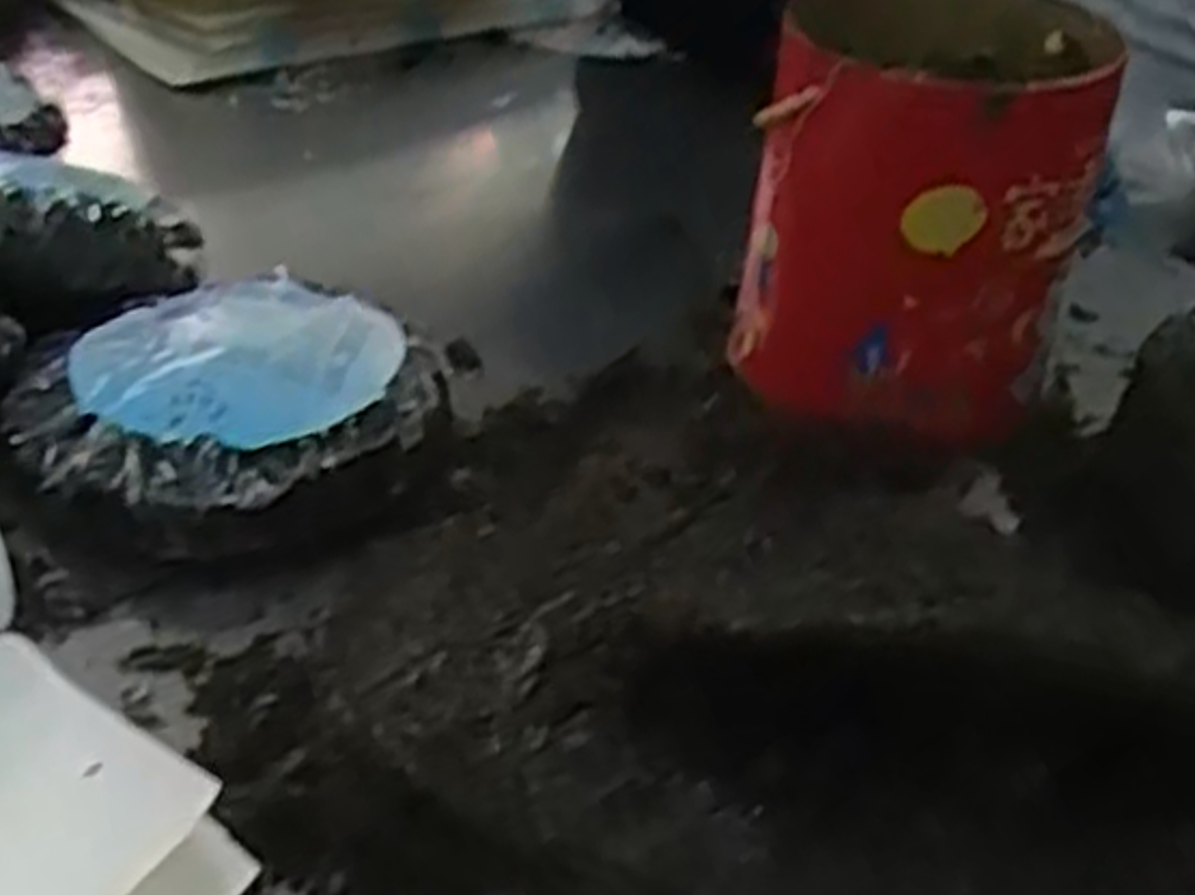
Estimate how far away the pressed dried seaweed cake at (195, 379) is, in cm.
73.5
